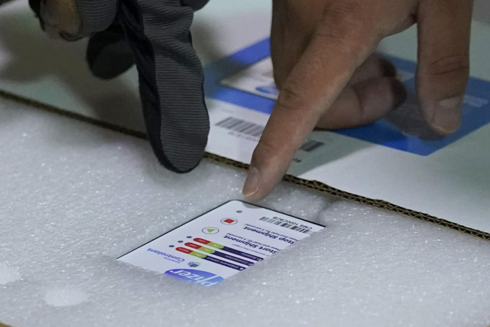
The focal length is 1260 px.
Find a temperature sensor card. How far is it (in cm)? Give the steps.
Pixel: (220, 243)
Edges: (120, 260), (322, 226)
Span in pixels = √((322 - 120)² + (260 - 226)²) = 205 px
True span ≈ 9.5 cm
Depth = focal length × true span / span in pixels = 1260 × 9.5 / 205 = 58.4 cm
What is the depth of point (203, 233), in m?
0.592
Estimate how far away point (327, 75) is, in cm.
60.6
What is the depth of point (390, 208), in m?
0.600
